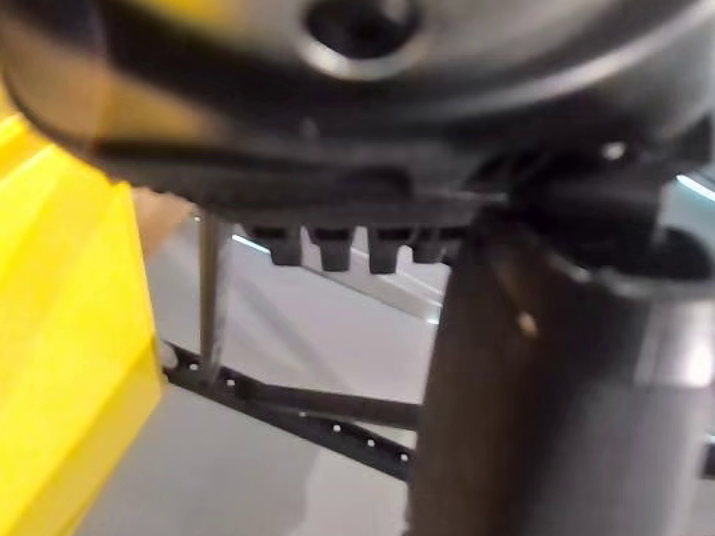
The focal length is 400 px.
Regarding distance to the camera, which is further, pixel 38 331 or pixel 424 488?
pixel 38 331

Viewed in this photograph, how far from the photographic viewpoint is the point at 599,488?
0.145 feet

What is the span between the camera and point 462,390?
59mm

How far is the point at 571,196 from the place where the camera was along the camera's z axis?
0.053m

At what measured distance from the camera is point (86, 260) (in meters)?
0.238

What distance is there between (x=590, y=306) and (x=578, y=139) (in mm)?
21

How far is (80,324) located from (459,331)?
28.3 cm

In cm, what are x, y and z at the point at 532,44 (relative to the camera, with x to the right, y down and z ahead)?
(1.9, -2.4, 4.5)

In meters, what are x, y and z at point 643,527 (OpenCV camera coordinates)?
(0.036, 0.032, 0.045)

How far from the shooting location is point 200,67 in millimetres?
47

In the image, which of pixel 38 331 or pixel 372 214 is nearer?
pixel 372 214

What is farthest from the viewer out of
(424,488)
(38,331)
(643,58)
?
(38,331)

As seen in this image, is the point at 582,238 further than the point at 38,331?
No

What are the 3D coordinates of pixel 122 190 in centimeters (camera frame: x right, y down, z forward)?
(-13.4, -4.4, 24.1)

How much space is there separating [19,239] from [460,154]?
0.664 ft

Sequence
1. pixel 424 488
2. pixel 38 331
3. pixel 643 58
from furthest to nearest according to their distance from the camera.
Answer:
pixel 38 331, pixel 424 488, pixel 643 58

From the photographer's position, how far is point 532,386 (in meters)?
0.047

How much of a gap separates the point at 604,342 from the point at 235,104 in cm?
5.0

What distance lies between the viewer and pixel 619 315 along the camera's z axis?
0.042m

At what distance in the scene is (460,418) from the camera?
5.8 cm

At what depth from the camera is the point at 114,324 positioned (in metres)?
0.317

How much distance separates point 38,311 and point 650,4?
0.266 metres

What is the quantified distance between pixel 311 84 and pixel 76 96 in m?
0.028
